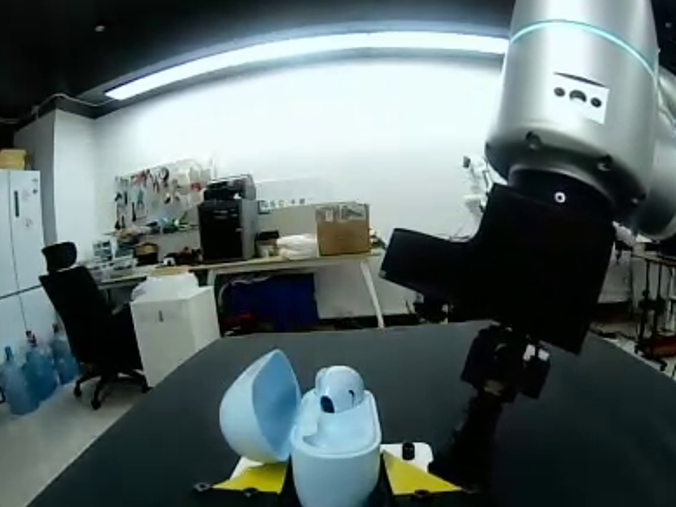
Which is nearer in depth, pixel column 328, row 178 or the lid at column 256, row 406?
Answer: lid at column 256, row 406
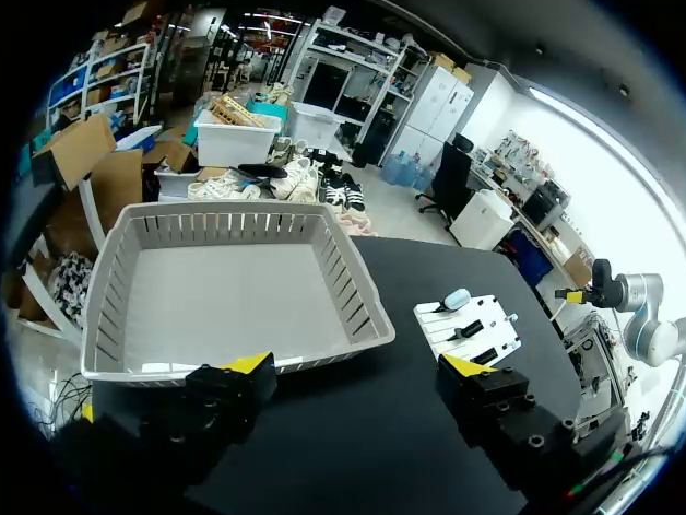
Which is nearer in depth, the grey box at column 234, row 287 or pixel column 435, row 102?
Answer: grey box at column 234, row 287
